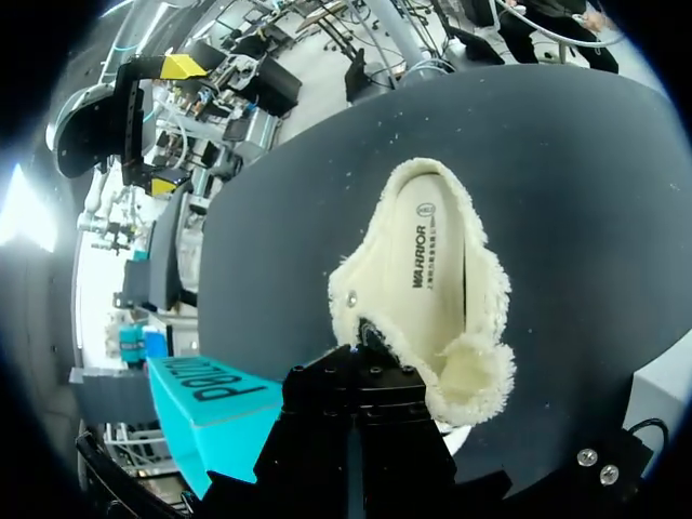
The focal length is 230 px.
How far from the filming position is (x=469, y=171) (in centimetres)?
18.9

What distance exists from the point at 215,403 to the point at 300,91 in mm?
2492

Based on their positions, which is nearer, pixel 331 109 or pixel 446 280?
pixel 446 280

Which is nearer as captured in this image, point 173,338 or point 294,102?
point 173,338

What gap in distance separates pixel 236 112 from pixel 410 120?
7.396 feet

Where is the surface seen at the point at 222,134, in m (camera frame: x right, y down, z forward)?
(-1.185, -1.194, 1.577)

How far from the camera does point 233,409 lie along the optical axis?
0.586 feet

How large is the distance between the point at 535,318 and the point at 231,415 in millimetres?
291

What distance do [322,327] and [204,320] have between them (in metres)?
0.38

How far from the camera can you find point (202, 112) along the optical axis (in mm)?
1478

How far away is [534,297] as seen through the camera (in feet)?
0.48

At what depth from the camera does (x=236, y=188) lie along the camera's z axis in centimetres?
44.6

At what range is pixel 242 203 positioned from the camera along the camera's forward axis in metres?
0.41

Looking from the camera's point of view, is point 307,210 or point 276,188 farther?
point 276,188

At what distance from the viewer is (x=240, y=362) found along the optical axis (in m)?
0.35

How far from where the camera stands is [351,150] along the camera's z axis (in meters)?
0.27

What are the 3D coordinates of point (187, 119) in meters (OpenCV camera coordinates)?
(-1.418, -1.259, 1.267)
